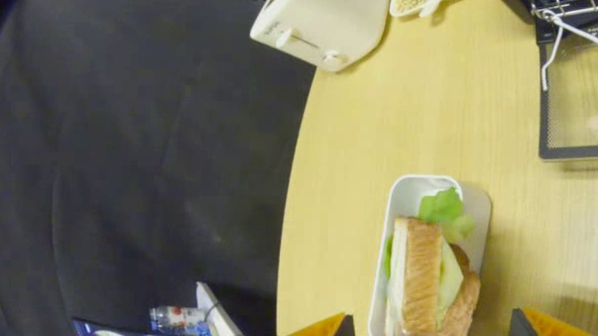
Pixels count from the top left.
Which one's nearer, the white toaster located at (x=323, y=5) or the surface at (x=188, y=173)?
the white toaster located at (x=323, y=5)
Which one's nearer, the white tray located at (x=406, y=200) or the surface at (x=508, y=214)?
the surface at (x=508, y=214)
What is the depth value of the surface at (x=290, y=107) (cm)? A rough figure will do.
102 cm
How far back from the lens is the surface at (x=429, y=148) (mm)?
291 mm
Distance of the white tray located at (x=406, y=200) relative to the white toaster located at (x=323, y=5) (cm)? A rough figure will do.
28 cm
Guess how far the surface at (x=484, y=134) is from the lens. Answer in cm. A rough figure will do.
24 cm
